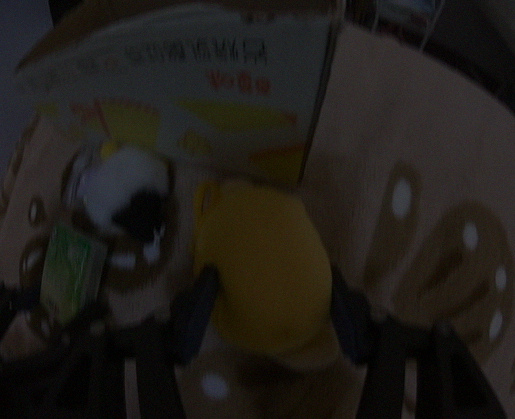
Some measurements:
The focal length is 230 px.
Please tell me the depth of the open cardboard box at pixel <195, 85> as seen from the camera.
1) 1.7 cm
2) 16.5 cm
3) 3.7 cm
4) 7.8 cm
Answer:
4) 7.8 cm
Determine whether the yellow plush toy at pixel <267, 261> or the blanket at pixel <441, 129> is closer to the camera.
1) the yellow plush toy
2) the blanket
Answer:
1) the yellow plush toy
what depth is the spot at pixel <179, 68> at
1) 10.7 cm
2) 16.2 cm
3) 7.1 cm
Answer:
3) 7.1 cm
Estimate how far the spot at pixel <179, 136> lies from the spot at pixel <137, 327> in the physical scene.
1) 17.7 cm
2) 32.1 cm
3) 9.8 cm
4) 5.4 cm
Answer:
3) 9.8 cm
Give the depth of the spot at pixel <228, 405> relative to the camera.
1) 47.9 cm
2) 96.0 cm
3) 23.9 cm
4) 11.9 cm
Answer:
4) 11.9 cm
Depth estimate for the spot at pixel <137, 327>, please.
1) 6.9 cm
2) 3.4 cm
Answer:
1) 6.9 cm
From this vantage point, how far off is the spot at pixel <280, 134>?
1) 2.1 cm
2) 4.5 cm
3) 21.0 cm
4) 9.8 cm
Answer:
4) 9.8 cm
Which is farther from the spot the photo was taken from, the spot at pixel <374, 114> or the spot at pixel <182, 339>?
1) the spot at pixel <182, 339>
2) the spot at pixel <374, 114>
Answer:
2) the spot at pixel <374, 114>
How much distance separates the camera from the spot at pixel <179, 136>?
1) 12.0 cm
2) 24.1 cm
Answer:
1) 12.0 cm
